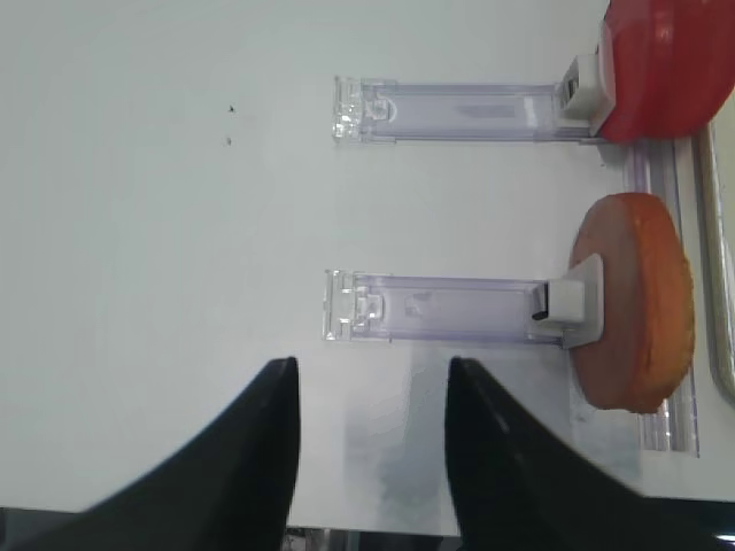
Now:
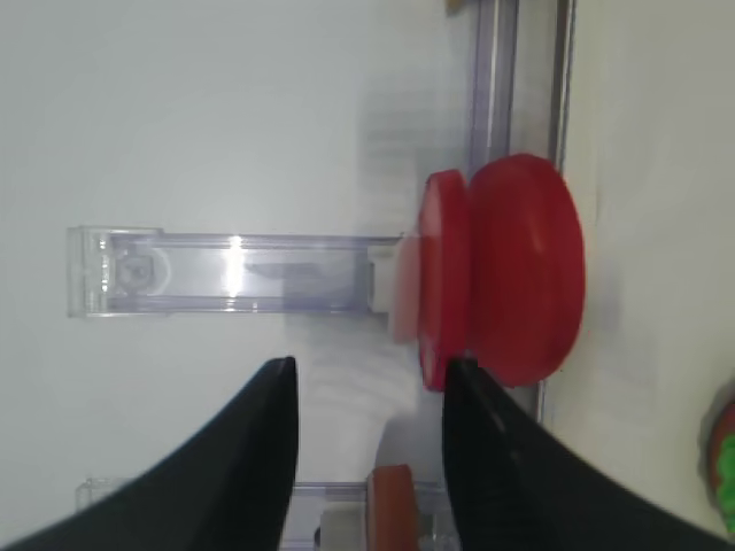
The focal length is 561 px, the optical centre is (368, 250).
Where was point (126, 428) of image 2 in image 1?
[363, 227]
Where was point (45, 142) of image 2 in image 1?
[320, 27]
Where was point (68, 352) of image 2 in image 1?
[323, 168]
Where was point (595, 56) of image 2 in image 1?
out of view
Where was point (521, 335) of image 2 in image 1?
[707, 62]
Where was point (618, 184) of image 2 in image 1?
out of view
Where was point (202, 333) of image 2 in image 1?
[424, 156]
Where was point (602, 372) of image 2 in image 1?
out of view
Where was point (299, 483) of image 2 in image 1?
[503, 276]
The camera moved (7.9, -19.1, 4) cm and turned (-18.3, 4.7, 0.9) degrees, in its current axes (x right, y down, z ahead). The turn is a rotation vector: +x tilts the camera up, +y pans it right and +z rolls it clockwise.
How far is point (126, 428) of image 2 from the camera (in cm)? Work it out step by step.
Same point in image 1: (363, 227)
Lens distortion: small
With the camera's turn undone = (363, 227) rotated by (18.3, -4.7, -0.9) degrees = (313, 38)
Disparity in y = 38 - 428 = -390 px
Pixels from centre = 38 - 250 = -212 px
Depth = (focal length × move down - pixels from centre × move ahead) / disparity = (561 × (-19.1) - (-212) × 4) / (-390) = (-10715.1 - (-848)) / (-390) = -9867.1 / (-390) = 25.3 cm
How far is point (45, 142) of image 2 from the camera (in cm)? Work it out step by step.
Same point in image 1: (320, 27)
Lens distortion: small
With the camera's turn undone = (320, 27) rotated by (18.3, -4.7, -0.9) degrees = (251, -224)
Disparity in y = -224 - 142 = -366 px
Pixels from centre = -224 - 250 = -474 px
Depth = (focal length × move down - pixels from centre × move ahead) / disparity = (561 × (-19.1) - (-474) × 4) / (-366) = (-10715.1 - (-1896)) / (-366) = -8819.1 / (-366) = 24.1 cm
